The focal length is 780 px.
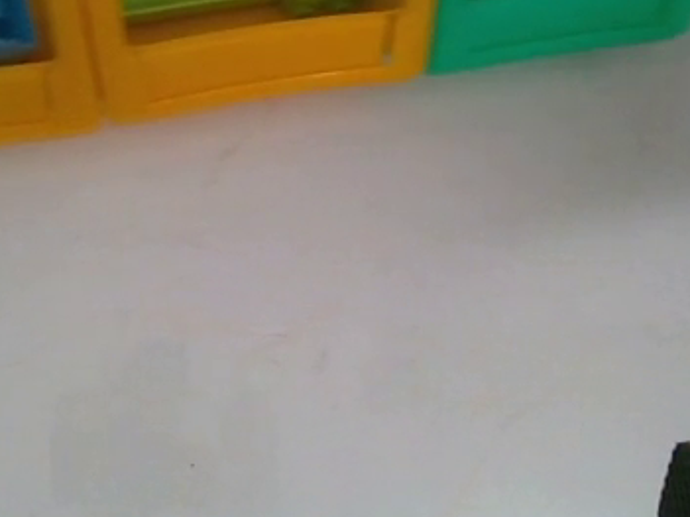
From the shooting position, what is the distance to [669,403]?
33.0 centimetres

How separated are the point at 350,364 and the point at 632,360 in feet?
0.39

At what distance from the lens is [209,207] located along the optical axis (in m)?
0.29

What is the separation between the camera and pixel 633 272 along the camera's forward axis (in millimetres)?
336

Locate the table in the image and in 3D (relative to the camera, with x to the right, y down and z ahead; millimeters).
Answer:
[297, 313], at (-18, 21, 298)

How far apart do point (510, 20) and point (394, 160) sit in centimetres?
7.0

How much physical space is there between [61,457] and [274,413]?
0.08 metres

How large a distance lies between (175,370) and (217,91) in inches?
4.03

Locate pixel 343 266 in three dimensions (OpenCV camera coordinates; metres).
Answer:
(-0.001, 0.003, 0.305)

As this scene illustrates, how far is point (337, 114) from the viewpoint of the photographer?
313 mm

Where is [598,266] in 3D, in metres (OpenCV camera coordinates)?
(0.106, 0.003, 0.332)

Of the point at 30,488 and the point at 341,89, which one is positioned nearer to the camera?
the point at 30,488

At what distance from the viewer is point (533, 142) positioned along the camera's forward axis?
333mm

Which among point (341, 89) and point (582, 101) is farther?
point (582, 101)

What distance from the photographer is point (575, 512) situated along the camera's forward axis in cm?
31.4

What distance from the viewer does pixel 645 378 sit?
33.0cm

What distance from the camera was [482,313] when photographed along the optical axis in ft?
1.04

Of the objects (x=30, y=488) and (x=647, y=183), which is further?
(x=647, y=183)
